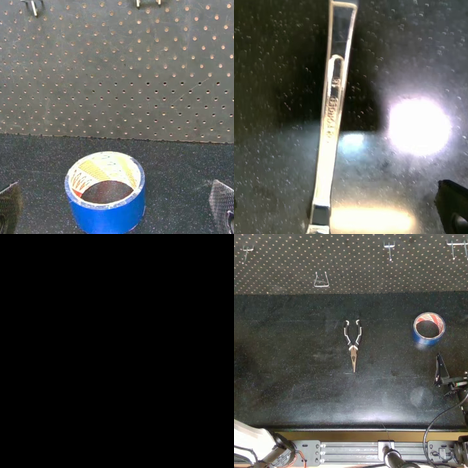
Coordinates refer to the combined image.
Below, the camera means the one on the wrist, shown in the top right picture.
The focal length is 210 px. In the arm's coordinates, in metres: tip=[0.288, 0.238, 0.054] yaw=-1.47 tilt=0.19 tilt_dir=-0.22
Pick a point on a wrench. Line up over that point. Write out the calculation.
Wrench: at (333, 110)
Spot straight below the gripper: (330, 152)
Offset right in the picture ≈ 0.002 m
Offset up in the picture ≈ 0.029 m
Picture right, in the arm's axes = (cos(yaw), sin(yaw)) = (cos(-1.47), sin(-1.47)) = (0.101, -0.995)
Picture up, in the arm's axes = (-sin(yaw), cos(yaw)) = (0.995, 0.101)
Move = offset right · picture right + offset up · picture up = 0.002 · (0.101, -0.995) + 0.029 · (0.995, 0.101) = (0.029, 0.001) m
Target = tip + move = (0.288, 0.238) + (0.029, 0.001) = (0.317, 0.239) m
Length of the move = √(0.029² + 0.001²) = 0.029 m
Lined up to begin with (within 0.02 m)? 0.029 ≥ 0.02, so no
